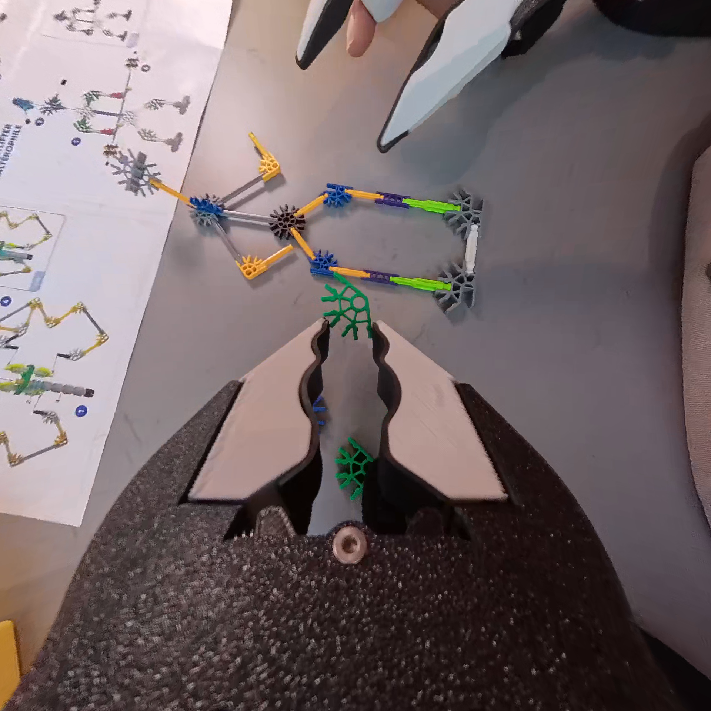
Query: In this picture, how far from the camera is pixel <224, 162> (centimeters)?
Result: roughly 20.4 cm
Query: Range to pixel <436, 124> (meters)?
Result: roughly 0.207 m
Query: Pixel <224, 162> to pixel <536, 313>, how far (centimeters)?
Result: roughly 22.7 cm
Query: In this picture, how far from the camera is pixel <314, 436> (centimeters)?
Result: roughly 7.7 cm
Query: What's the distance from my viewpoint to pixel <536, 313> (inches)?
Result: roughly 7.1 in
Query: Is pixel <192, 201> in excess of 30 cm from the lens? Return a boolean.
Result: false
